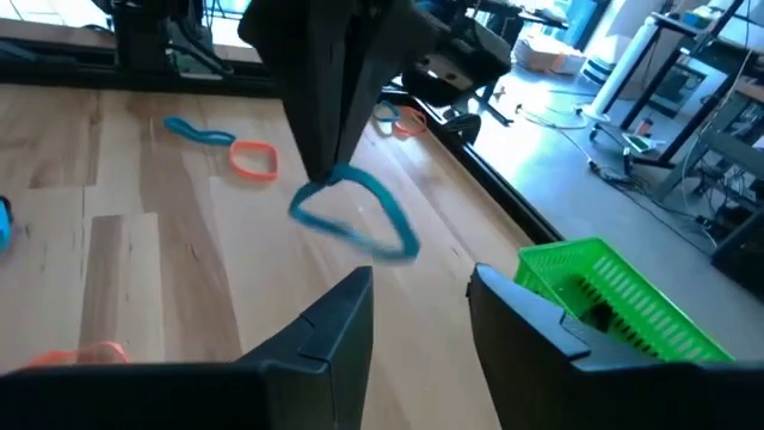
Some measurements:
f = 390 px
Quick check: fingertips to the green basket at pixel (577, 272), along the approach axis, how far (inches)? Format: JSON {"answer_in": 9.4}
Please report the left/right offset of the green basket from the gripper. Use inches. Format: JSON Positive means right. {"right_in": 6.8}
